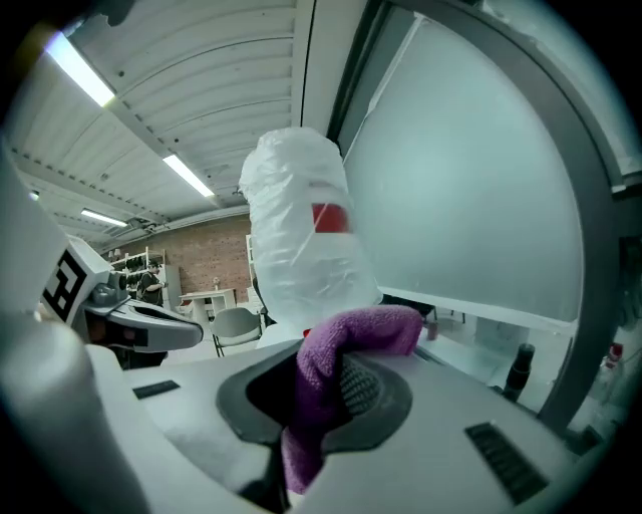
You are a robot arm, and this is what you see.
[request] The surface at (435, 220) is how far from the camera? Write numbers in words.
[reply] fifty-three centimetres
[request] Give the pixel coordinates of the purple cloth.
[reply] (336, 346)
